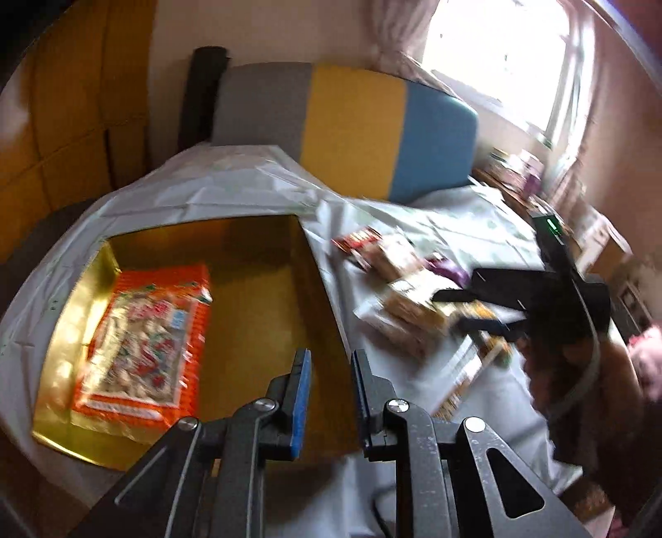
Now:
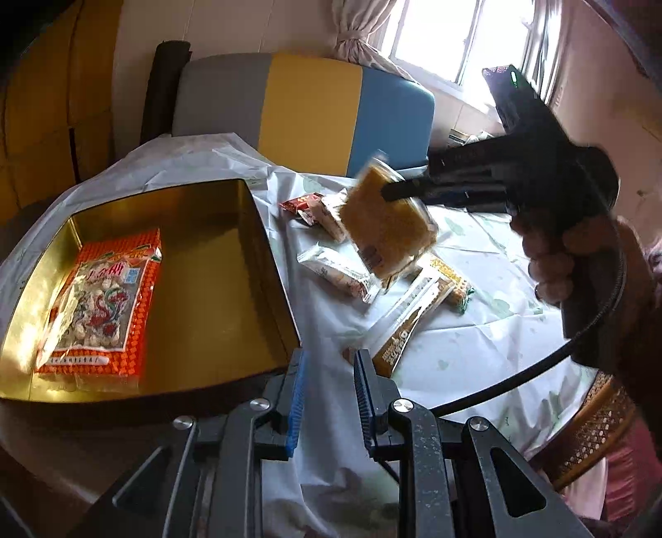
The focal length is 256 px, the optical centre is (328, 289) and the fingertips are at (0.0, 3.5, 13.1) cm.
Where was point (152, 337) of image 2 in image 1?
[204, 393]
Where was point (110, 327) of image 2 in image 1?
[159, 379]
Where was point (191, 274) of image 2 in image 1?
[244, 322]
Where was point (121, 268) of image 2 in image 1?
[165, 309]
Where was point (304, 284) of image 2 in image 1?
[362, 339]
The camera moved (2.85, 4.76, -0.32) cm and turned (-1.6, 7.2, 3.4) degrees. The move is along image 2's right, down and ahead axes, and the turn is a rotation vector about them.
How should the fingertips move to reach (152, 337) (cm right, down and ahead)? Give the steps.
Match in image 1: (204, 393)
Lens distortion: too large to triangulate
Depth ≈ 17.7 cm
Right of the camera ≈ -15.1 cm
Down from the camera ≈ 4.1 cm
From the fingertips = (right, down, depth) - fingertips = (-15.1, 4.1, 17.7) - (0.0, 3.5, 13.1) = (-15.1, 0.6, 4.6) cm
Would the fingertips close on that exact spot? no
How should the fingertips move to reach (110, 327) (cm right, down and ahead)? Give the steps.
Match in image 1: (159, 379)
Lens distortion: too large to triangulate
Depth ≈ 15.7 cm
Right of the camera ≈ -18.7 cm
Down from the camera ≈ 3.3 cm
From the fingertips = (right, down, depth) - fingertips = (-18.7, 3.3, 15.7) - (0.0, 3.5, 13.1) = (-18.7, -0.2, 2.6) cm
Would the fingertips close on that exact spot? no
